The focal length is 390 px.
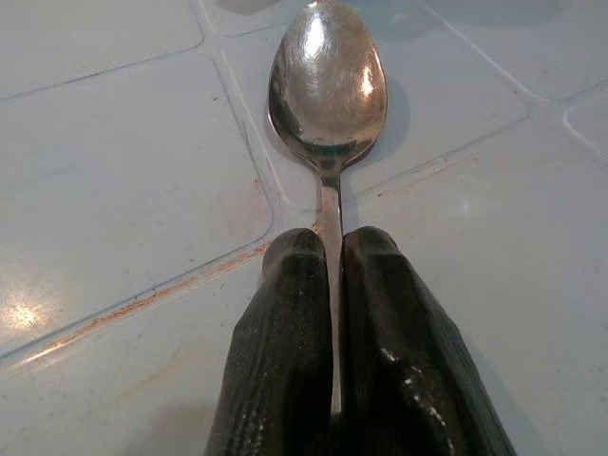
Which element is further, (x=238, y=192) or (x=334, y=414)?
(x=238, y=192)

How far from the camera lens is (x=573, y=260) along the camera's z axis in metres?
0.115

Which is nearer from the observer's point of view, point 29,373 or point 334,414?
point 334,414

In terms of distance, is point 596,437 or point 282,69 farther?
point 282,69

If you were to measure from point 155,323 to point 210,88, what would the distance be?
90 mm

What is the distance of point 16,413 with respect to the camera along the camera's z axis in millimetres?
90

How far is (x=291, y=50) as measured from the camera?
130 millimetres

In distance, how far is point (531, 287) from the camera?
11.0 cm

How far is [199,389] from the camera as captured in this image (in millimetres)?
94

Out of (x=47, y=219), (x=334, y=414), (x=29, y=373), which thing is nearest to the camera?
(x=334, y=414)

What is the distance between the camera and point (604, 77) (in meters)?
0.159

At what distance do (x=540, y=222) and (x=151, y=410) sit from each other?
0.410 ft

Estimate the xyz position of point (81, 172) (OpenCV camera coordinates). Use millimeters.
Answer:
(-74, -16, 127)

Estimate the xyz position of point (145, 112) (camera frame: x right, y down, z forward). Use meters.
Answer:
(-0.058, -0.040, 0.141)

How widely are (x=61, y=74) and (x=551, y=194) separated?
19.0 cm

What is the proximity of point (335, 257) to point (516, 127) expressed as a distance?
0.089 metres

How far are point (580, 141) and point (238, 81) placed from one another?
0.430 feet

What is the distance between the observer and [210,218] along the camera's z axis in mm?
118

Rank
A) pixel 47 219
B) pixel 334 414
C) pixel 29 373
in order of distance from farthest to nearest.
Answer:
pixel 47 219, pixel 29 373, pixel 334 414

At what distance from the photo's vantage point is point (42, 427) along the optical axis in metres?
0.089

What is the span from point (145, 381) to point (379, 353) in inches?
2.56

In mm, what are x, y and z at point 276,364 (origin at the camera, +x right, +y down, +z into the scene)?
(-4, 22, 57)

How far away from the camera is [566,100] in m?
0.153
